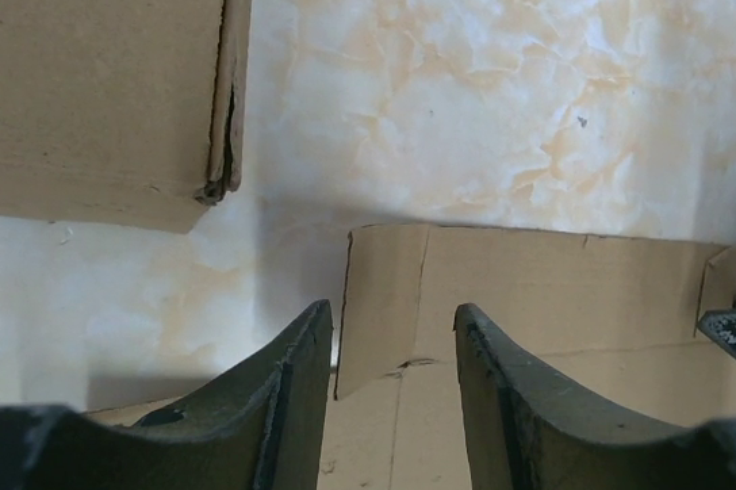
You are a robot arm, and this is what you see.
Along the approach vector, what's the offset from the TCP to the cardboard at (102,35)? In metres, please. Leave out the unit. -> 0.019
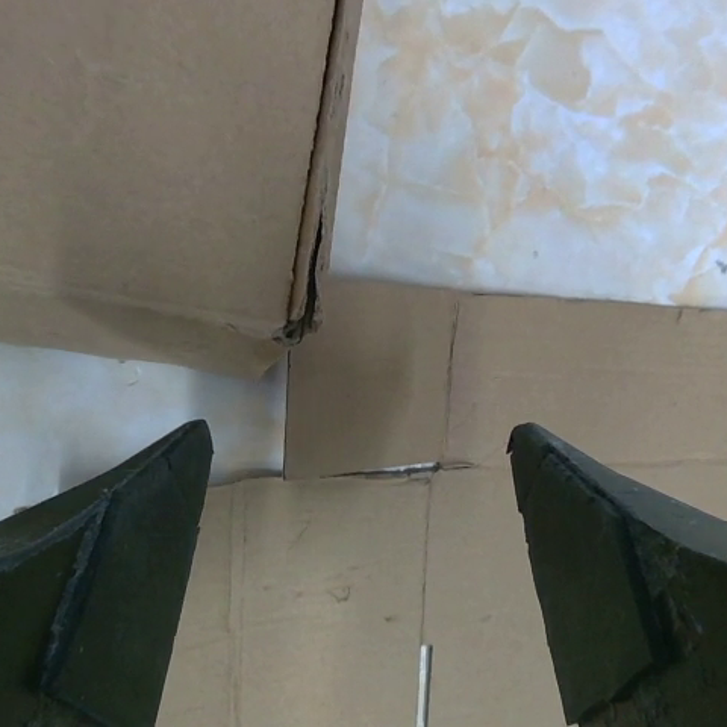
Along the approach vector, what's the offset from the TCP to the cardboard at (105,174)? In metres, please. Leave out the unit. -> 0.014
